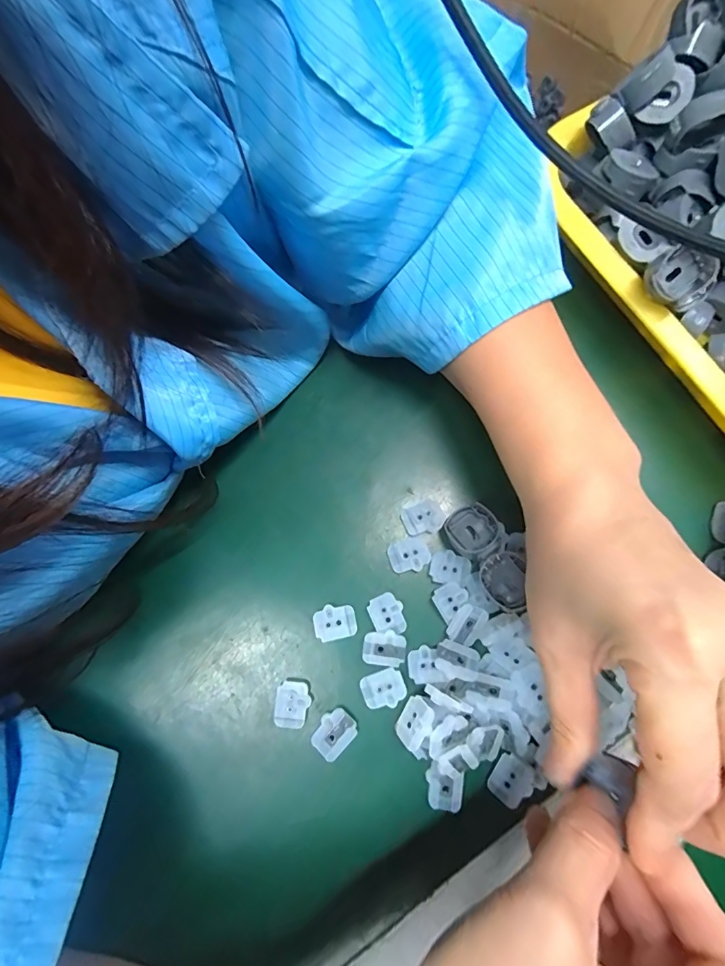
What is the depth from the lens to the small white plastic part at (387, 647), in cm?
21.8
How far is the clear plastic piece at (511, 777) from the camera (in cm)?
20.2
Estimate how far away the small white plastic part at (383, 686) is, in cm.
21.6
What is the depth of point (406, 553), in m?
0.229
